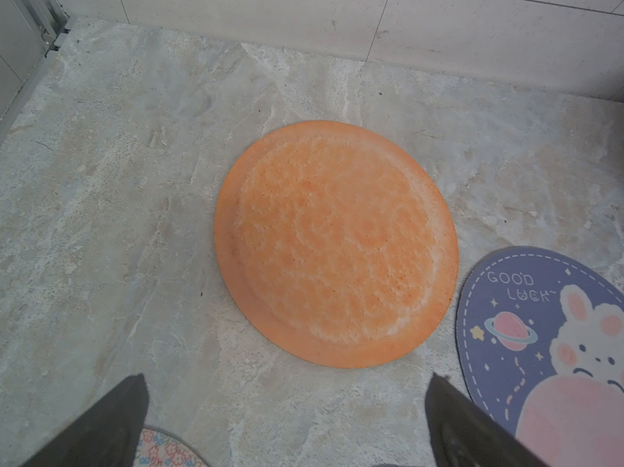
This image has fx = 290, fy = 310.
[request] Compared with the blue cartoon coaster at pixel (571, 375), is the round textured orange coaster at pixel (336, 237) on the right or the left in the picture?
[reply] left
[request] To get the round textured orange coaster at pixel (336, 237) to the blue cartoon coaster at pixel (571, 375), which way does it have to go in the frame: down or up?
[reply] down
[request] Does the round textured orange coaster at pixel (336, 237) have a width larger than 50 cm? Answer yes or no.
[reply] No
